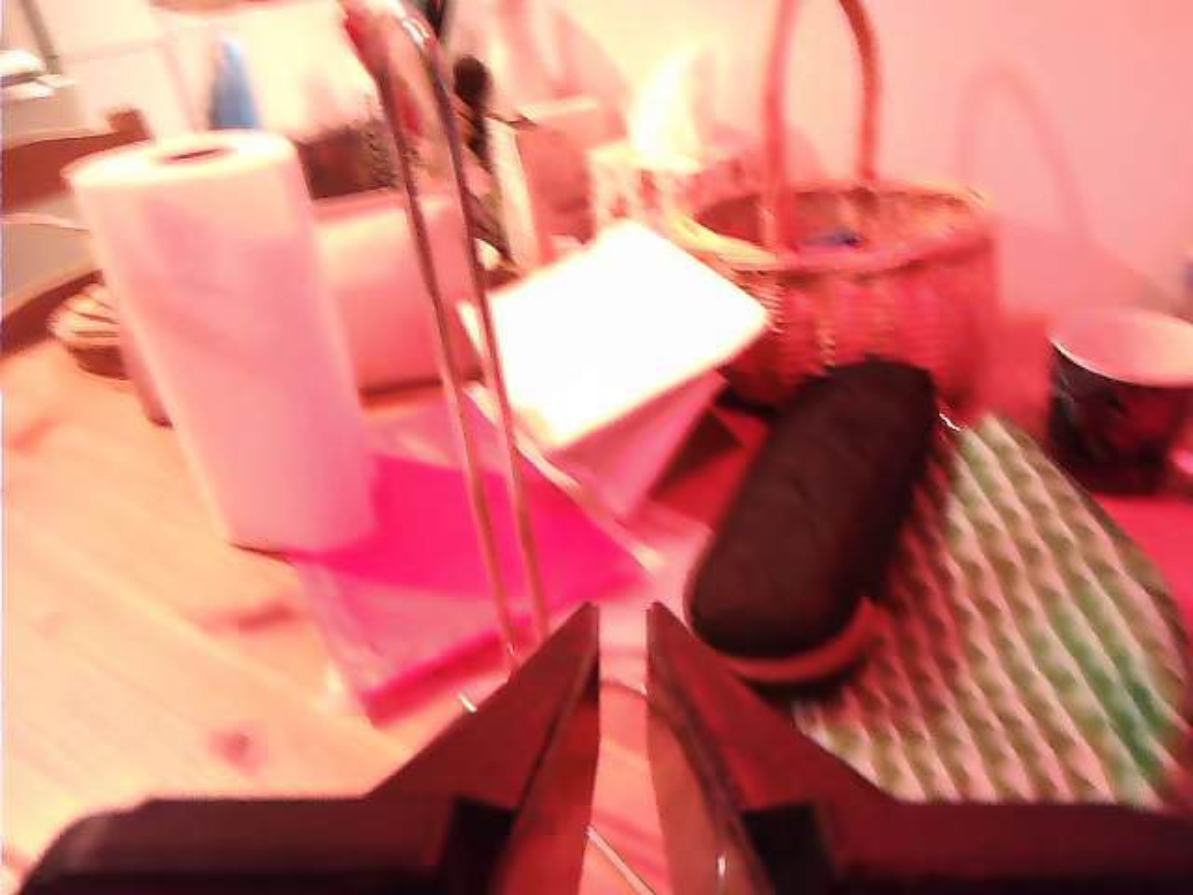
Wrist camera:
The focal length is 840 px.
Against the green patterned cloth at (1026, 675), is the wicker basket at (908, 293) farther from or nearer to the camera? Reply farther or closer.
farther

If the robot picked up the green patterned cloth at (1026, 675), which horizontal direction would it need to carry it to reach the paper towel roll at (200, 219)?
left

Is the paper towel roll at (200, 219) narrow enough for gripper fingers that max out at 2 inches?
nope

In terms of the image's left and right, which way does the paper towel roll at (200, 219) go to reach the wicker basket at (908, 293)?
right

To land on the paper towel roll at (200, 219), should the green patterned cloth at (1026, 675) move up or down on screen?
up

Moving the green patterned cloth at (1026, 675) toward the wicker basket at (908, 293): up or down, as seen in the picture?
up

